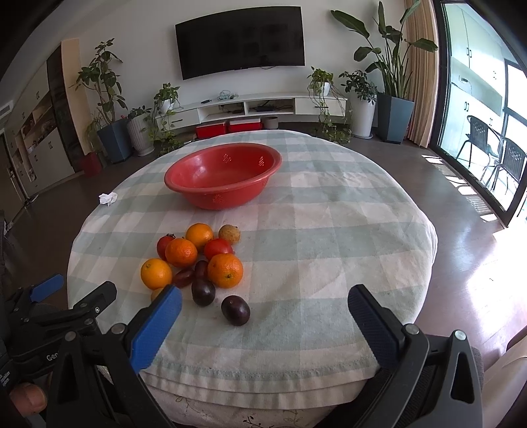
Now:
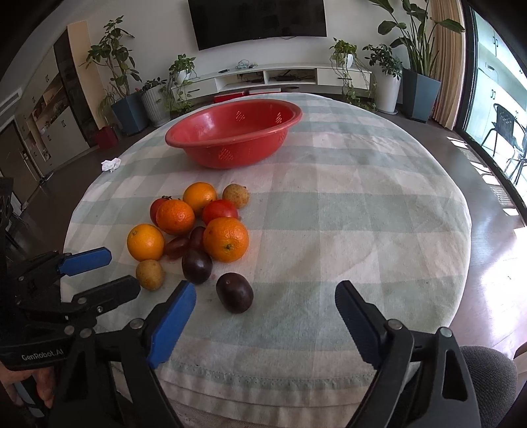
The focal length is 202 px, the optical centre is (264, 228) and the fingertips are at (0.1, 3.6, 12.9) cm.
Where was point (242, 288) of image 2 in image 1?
[242, 306]
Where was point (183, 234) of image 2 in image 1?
[188, 266]
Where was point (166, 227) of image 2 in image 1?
[174, 261]
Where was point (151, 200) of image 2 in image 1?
[154, 236]
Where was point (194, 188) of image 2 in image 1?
[195, 228]
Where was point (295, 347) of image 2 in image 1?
[285, 348]
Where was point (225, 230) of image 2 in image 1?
[226, 263]
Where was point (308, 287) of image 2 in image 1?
[291, 303]
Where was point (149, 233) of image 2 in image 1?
[161, 266]
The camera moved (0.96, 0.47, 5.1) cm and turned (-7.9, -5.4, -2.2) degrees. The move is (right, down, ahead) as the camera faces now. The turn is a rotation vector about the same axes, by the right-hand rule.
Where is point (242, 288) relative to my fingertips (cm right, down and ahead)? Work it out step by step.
Same point in image 1: (242, 306)
Lens distortion: small
Without the rotation = (242, 306) rotated by (7.9, 5.4, 2.2) degrees = (259, 275)
Shift in x = 259 - 242 = 17 px
Pixels from centre = 259 - 264 = -5 px
Depth = (focal length * move right - pixels from centre * move ahead) / shift = (202 * 0.96 - (-5) * 5.1) / 17 = (193.92 - (-25.5)) / 17 = 219.42 / 17 = 12.9 cm
Right of the camera = (x - centre x) * depth / focal length = (242 - 264) * 12.9 / 202 = -1.4 cm
Down from the camera = (y - centre y) * depth / focal length = (288 - 228) * 12.9 / 202 = 3.8 cm
From the fingertips = (right, down, depth) - fingertips = (-1.4, 3.8, 12.9) - (0.1, 3.6, 12.9) = (-1.5, 0.2, 0.0) cm
Between the fingers? yes
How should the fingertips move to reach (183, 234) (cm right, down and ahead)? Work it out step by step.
Same point in image 1: (188, 266)
Lens distortion: small
Without the rotation = (188, 266) rotated by (7.9, 5.4, 2.2) degrees = (209, 235)
Shift in x = 209 - 183 = 26 px
Pixels from centre = 209 - 264 = -55 px
Depth = (focal length * move right - pixels from centre * move ahead) / shift = (202 * 0.96 - (-55) * 5.1) / 26 = (193.92 - (-280.5)) / 26 = 474.42 / 26 = 18.2 cm
Right of the camera ≈ -7.7 cm
Down from the camera ≈ 0.5 cm
From the fingertips = (right, down, depth) - fingertips = (-7.7, 0.5, 18.2) - (0.1, 3.6, 12.9) = (-7.8, -3.1, 5.3) cm
Between the fingers? no
